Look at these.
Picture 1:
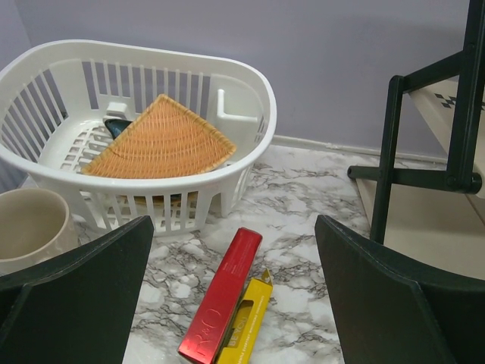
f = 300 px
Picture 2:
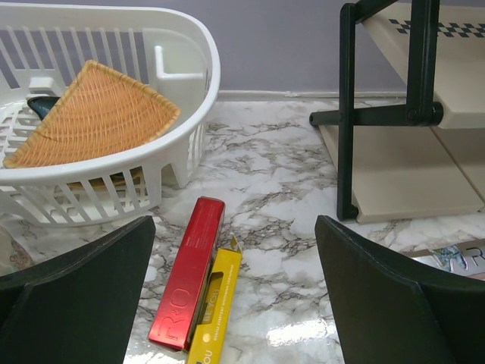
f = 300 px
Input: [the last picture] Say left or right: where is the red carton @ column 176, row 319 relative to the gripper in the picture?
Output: left
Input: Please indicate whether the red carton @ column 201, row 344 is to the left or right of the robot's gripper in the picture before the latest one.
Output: left
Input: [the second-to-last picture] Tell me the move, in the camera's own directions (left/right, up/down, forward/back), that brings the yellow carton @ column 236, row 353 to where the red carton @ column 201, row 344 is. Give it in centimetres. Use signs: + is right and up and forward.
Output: (-4, +1, -1)
